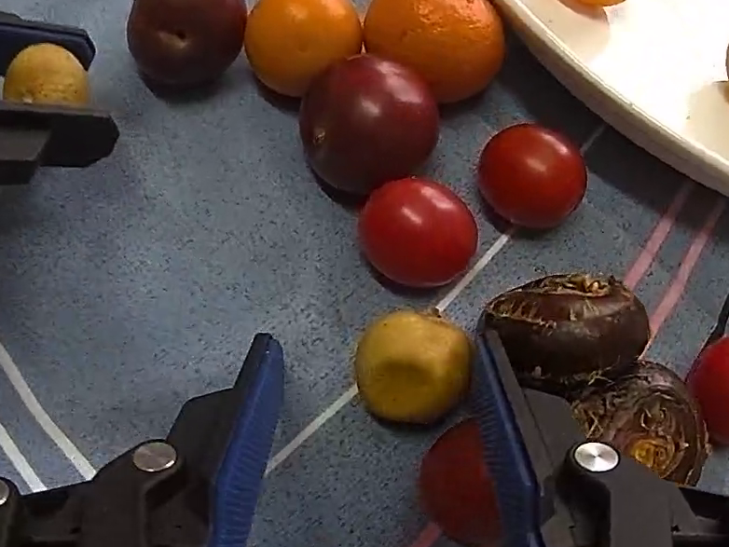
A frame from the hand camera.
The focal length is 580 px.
- To crop this photo so the red fruit near x=368, y=118 stays in but the red tomato near x=534, y=172 is cut off, which side should I trim from, right or left?
= right
- Hit the red tomato near x=534, y=172 from its right side, as seen in the image: would it move toward the picture's middle?
= yes
